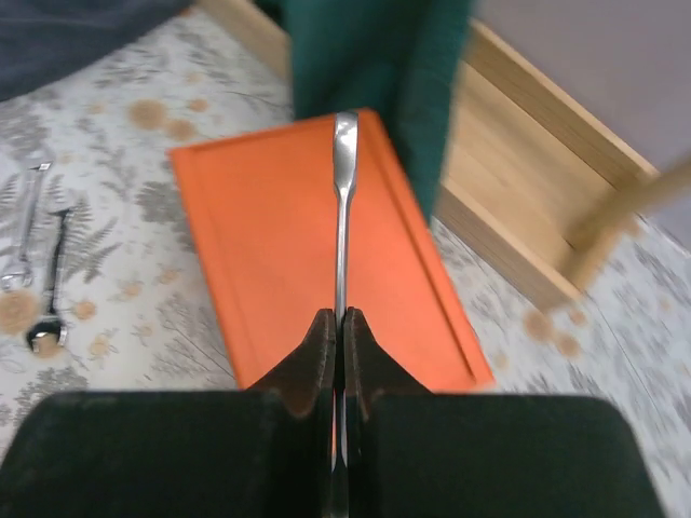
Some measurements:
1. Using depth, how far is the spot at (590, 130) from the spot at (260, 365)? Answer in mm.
roughly 506 mm
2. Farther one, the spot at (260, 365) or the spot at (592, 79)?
The spot at (592, 79) is farther.
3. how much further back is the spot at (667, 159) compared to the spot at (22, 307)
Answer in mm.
Roughly 145 mm farther from the camera.
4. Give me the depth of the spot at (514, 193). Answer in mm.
526 mm, roughly.
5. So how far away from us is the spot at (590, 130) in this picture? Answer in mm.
Somewhere near 531 mm.
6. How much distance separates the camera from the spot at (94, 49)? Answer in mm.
464 mm.
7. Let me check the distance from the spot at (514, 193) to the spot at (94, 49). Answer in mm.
Just about 515 mm.
